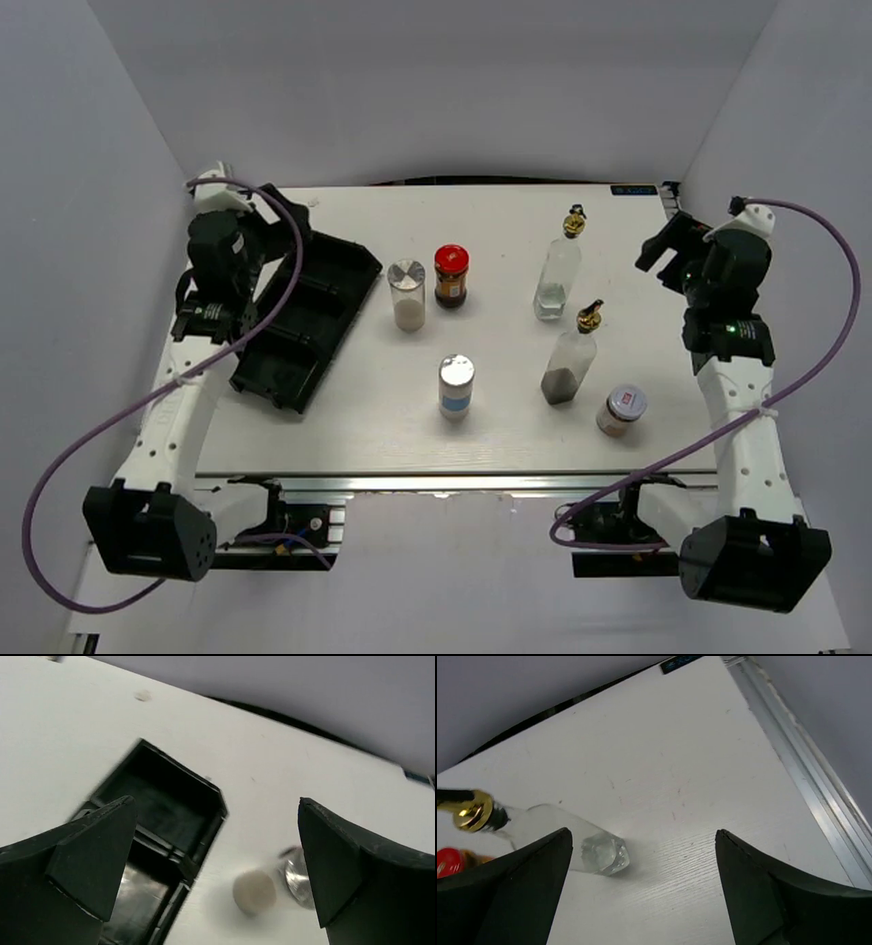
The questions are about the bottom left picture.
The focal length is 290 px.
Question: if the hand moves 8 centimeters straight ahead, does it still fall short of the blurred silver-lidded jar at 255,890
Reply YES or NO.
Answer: NO.

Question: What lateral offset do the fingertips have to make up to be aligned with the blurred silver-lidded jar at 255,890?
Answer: 5.1 centimeters right.

